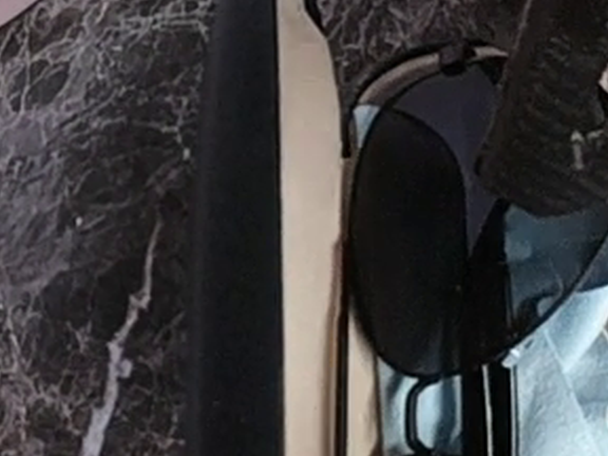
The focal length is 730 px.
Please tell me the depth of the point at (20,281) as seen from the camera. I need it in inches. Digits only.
7.0
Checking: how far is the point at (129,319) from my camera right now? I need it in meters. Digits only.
0.173
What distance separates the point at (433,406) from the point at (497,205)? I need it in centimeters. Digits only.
4.0
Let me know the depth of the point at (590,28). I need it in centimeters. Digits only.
7.4
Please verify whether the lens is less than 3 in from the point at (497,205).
No.
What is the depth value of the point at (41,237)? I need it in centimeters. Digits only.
18.0
